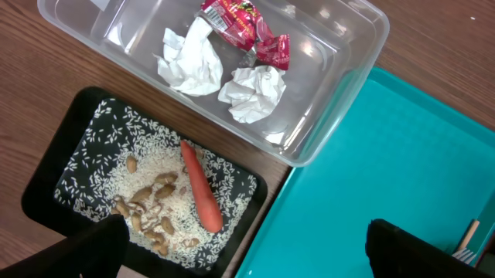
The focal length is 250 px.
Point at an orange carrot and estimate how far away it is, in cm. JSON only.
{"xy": [209, 209], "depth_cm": 32.8}
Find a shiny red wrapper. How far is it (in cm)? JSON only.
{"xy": [233, 15], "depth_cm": 31.7}
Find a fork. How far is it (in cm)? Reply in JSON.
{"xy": [465, 253], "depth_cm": 36.8}
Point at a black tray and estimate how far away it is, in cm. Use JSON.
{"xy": [50, 213], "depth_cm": 34.4}
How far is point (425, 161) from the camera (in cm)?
36.9
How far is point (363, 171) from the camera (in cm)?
36.5
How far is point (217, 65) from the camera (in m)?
0.325
